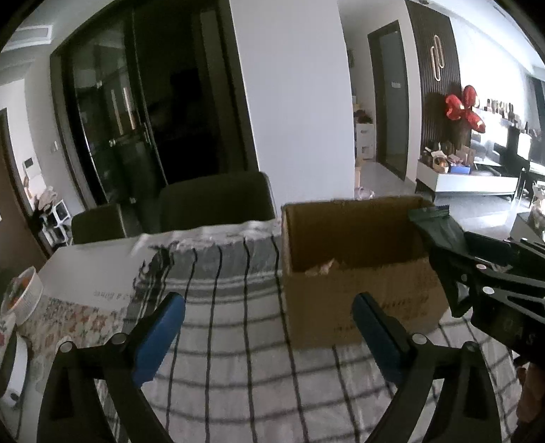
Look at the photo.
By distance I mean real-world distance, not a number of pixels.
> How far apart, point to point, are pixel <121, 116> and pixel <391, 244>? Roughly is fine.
It's about 66 in.
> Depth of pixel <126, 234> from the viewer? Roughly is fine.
It's roughly 24 in from the lens.
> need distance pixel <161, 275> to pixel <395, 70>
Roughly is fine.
It comes to 125 in.
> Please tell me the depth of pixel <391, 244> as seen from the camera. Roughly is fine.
It's roughly 13 in from the lens.
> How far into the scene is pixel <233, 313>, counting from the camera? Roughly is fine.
The depth is 13 in.
